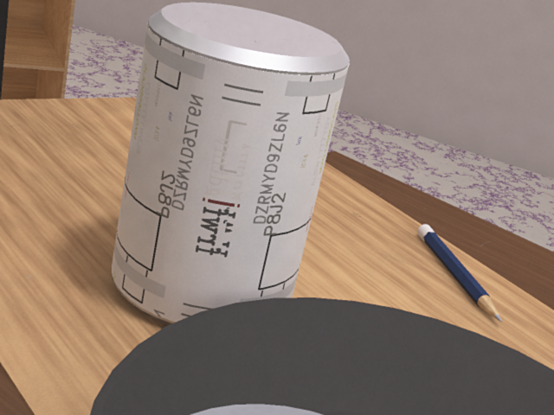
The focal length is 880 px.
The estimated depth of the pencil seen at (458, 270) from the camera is 41.6 cm.
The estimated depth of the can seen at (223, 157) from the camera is 29.9 cm.
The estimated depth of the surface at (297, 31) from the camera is 32.8 cm.
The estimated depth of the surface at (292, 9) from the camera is 379.1 cm.
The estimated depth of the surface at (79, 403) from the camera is 28.1 cm.
